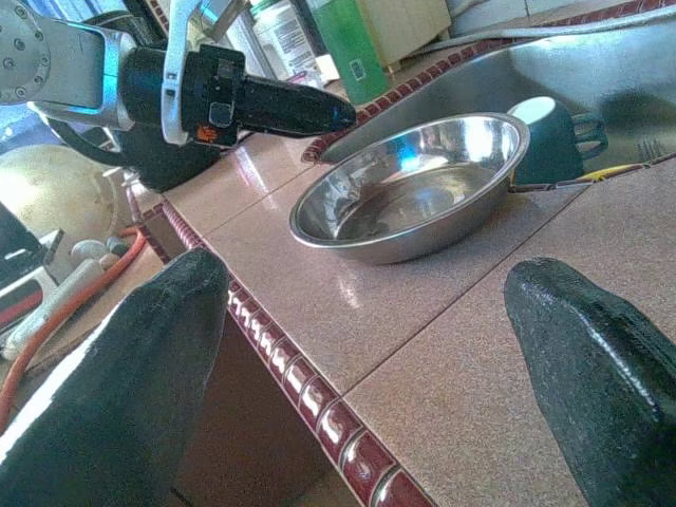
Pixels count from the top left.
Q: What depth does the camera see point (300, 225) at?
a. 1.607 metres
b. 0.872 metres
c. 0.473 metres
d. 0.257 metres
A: d. 0.257 metres
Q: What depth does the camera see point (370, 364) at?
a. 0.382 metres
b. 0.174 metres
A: b. 0.174 metres
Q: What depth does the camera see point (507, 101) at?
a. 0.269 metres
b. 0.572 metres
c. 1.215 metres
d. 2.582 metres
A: b. 0.572 metres
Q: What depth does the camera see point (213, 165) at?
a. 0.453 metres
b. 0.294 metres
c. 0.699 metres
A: c. 0.699 metres
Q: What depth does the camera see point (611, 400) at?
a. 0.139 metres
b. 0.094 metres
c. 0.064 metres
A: c. 0.064 metres
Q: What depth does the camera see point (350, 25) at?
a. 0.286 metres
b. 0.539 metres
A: b. 0.539 metres
